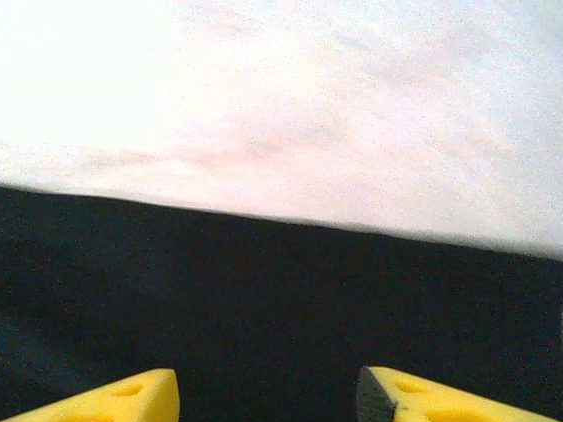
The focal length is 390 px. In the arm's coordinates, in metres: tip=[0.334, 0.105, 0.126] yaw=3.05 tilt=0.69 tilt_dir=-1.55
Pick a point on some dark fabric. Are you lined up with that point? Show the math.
Dark fabric: pixel (79, 294)
Spot straight below the gripper: (288, 359)
Offset right in the image ≈ -0.117 m
Offset up in the image ≈ 0.035 m
Image right, in the arm's axes = (cos(yaw), sin(yaw)) = (cos(3.05), sin(3.05)) = (-0.996, 0.091)
Image up, in the arm's axes = (-sin(yaw), cos(yaw)) = (-0.091, -0.996)
Move = offset right · image right + offset up · image up = -0.117 · (-0.996, 0.091) + 0.035 · (-0.091, -0.996) = (0.113, -0.046) m
Target = tip + move = (0.334, 0.105) + (0.113, -0.046) = (0.447, 0.059) m
Distance to move = √(0.113² + (-0.046)²) = 0.122 m
Lined up (within 0.02 m)? 0.122 ≥ 0.02, so no
